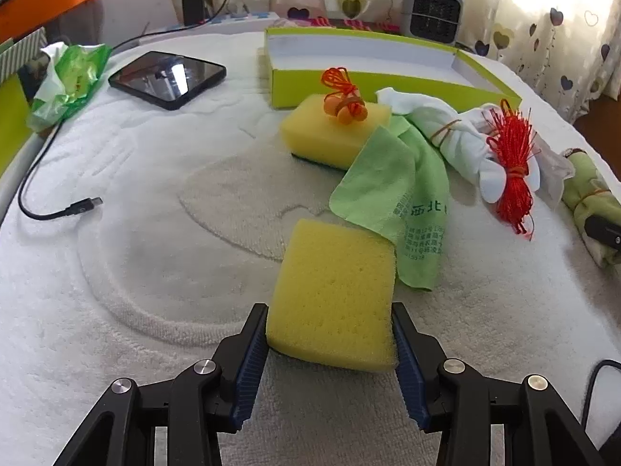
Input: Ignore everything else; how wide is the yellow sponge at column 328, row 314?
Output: about 0.045 meters
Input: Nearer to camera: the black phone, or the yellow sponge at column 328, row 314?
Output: the yellow sponge
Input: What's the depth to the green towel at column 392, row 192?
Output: about 0.143 meters
